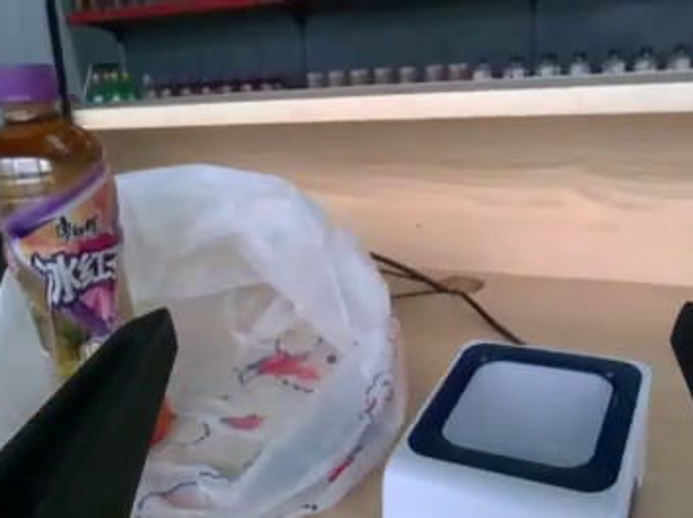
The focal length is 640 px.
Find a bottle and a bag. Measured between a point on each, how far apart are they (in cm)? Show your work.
Bottle: pixel (46, 177), depth ~ 31.4 cm
Bag: pixel (287, 389), depth ~ 44.8 cm
Gap in the image plane ~ 15.0 cm
Depth gap = 44.8 - 31.4 = 13.4 cm
Total distance = sqrt(gap in the image plane**2 + depth gap**2) = sqrt(15.0**2 + 13.4**2) = 20.1 cm
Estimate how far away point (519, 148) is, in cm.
54.7
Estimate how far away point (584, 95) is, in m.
0.440
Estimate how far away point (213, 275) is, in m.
0.520
